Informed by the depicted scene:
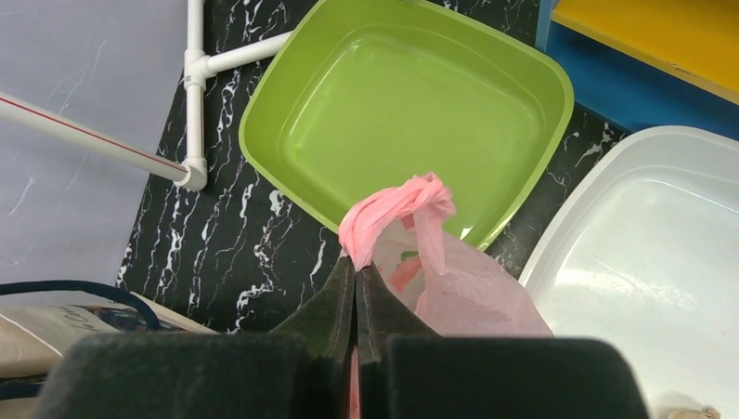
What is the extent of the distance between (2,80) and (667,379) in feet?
2.735

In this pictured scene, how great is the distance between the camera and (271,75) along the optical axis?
1.737 ft

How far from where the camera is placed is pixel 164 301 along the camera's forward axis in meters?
0.608

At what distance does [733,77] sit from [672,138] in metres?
0.075

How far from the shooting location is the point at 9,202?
531mm

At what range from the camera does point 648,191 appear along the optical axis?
43.3 centimetres

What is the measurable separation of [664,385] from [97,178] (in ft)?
2.627

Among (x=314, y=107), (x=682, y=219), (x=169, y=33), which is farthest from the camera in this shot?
(x=169, y=33)

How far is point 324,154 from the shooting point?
0.566 m

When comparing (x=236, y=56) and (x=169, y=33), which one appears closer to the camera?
(x=236, y=56)

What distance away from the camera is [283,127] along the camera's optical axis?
1.891ft

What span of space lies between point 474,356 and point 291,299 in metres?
0.533

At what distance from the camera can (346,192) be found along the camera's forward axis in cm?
54.4

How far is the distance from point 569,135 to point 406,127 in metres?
0.196

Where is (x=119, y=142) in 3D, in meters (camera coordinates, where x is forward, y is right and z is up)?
(0.472, -0.299, 0.080)

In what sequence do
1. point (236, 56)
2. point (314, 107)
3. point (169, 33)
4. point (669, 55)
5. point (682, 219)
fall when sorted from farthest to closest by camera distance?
point (169, 33)
point (236, 56)
point (314, 107)
point (682, 219)
point (669, 55)

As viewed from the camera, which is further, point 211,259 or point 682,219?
point 211,259

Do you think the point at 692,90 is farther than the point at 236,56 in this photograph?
No

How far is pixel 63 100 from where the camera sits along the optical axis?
1.864 ft

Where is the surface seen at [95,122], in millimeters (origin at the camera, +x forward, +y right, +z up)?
(617, -430, 137)

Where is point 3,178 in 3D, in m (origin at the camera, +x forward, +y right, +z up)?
(0.520, -0.487, 0.041)

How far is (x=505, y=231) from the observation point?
474 millimetres

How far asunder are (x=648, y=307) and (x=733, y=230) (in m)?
0.110
